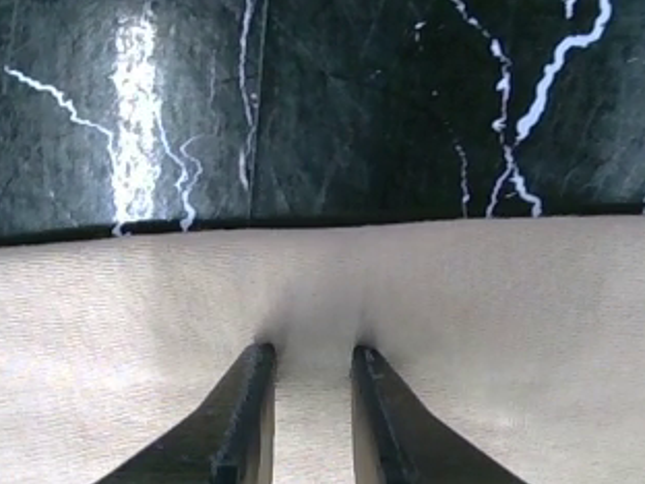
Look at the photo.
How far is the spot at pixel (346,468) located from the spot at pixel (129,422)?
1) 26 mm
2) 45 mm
2)
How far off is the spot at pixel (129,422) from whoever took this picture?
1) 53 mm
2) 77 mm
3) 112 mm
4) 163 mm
4)
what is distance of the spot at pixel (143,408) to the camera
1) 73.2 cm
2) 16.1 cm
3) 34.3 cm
2)
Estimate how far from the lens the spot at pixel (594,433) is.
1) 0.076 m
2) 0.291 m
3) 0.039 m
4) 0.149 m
4)
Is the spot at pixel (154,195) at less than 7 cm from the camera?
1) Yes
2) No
2)
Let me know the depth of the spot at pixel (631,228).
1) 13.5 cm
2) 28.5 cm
1)
